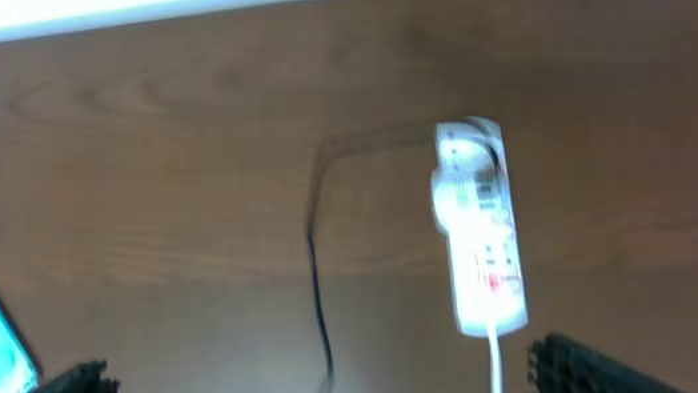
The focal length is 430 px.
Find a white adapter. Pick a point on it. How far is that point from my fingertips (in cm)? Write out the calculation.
Where the fingertips would meet: at (302, 384), depth ≈ 9.5 cm
White adapter: at (472, 196), depth ≈ 40.8 cm
Forward = object depth - fingertip depth = 40.8 - 9.5 = 31.3 cm
Right of the fingertips ≈ 15.9 cm
Down from the fingertips ≈ -6.3 cm
Total distance = √(forward² + right² + down²) = √(31.3² + 15.9² + (-6.3)²) = 35.7 cm
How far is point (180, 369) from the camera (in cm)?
48.4
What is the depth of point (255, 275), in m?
0.490
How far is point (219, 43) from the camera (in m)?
0.555
